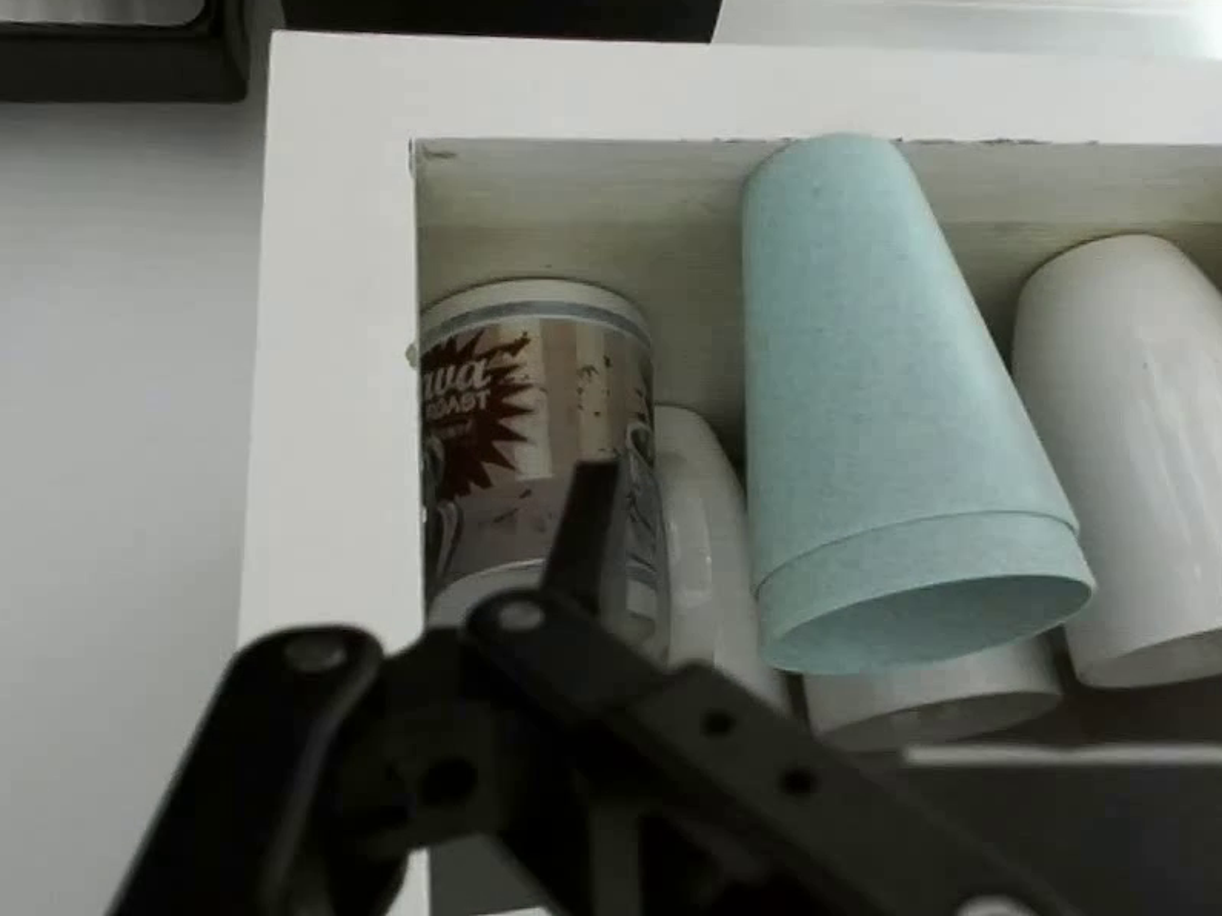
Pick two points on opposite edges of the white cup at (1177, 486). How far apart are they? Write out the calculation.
Actual size ≈ 15.7 cm
Endpoints: (1126, 236), (1215, 673)
Apparent size = √((1215 − 1126)² + (673 − 236)²) = 446 px
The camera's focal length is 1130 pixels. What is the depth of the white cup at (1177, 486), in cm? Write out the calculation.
Distance from the camera = focal length × actual size ÷ apparent size = 1130 × 15.7 ÷ 446 = 39.8 cm
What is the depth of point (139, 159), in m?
0.652
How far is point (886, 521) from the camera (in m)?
0.268
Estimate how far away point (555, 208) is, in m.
0.352
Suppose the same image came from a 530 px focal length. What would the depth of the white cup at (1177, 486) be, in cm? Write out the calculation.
Distance from the camera = focal length × actual size ÷ apparent size = 530 × 15.7 ÷ 446 = 18.7 cm
